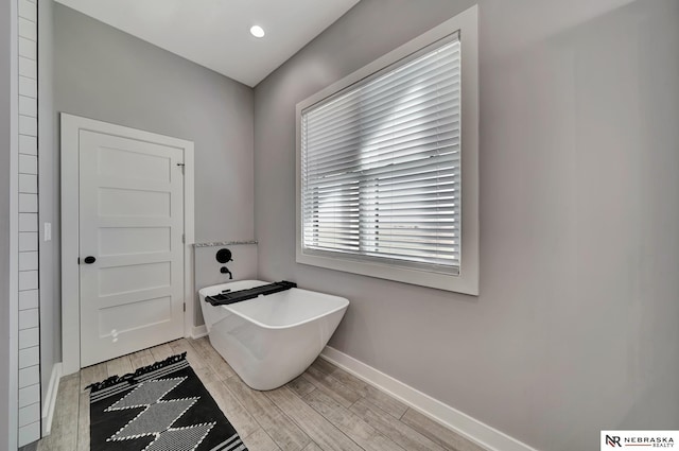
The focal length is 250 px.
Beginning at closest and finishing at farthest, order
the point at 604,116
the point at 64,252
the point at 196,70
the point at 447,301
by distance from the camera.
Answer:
the point at 604,116 < the point at 447,301 < the point at 64,252 < the point at 196,70

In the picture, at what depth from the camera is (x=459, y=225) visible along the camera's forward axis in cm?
144

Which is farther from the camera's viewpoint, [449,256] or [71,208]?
[71,208]

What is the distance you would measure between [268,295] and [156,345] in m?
1.25

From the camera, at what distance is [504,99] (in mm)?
1292

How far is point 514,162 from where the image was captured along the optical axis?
1.27 meters

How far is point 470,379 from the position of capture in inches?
55.6

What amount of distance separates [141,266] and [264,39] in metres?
2.46

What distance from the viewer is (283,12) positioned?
6.73 ft

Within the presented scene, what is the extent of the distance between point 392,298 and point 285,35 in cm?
251

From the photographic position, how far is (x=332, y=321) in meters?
1.84

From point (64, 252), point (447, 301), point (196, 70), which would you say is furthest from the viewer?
point (196, 70)

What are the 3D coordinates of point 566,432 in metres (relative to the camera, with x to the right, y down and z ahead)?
(1.05, 0.96, 1.14)

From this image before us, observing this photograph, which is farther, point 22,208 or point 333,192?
point 333,192

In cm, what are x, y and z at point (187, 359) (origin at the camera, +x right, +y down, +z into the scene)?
(-137, 120, 222)

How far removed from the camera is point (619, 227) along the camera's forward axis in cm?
103

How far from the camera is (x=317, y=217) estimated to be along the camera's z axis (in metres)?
2.34

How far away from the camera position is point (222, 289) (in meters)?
2.62

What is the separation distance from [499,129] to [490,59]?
1.28 feet

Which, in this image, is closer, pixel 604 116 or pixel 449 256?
pixel 604 116

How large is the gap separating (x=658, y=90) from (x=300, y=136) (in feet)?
7.35

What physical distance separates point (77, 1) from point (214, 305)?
265cm

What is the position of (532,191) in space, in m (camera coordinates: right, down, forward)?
(0.95, -0.17, 1.22)
